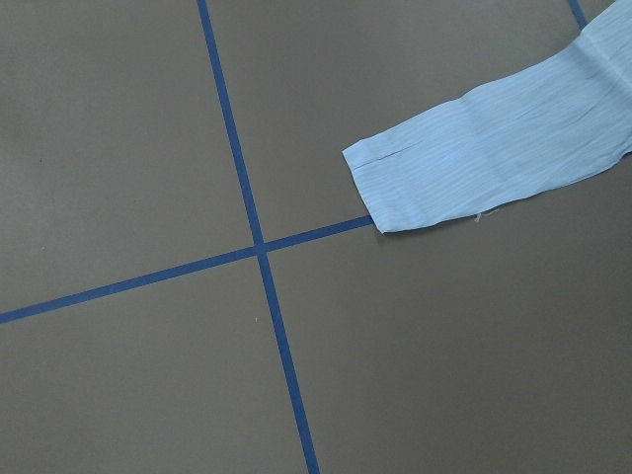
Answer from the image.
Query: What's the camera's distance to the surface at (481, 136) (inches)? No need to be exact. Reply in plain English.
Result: The estimated depth of the surface at (481, 136) from the camera is 19in.
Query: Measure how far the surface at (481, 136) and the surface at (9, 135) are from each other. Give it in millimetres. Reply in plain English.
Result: The surface at (481, 136) and the surface at (9, 135) are 517mm apart.
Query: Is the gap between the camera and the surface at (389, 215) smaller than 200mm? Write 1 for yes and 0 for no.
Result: 0
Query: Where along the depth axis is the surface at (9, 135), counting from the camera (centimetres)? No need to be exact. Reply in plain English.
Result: From where the picture was taken, the surface at (9, 135) is about 51cm away.
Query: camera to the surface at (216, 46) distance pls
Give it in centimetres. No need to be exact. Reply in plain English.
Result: Measured from the camera, the surface at (216, 46) is 52cm away.
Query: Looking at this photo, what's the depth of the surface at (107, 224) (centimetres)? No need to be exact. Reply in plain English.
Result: The z-distance from the camera to the surface at (107, 224) is 48cm.
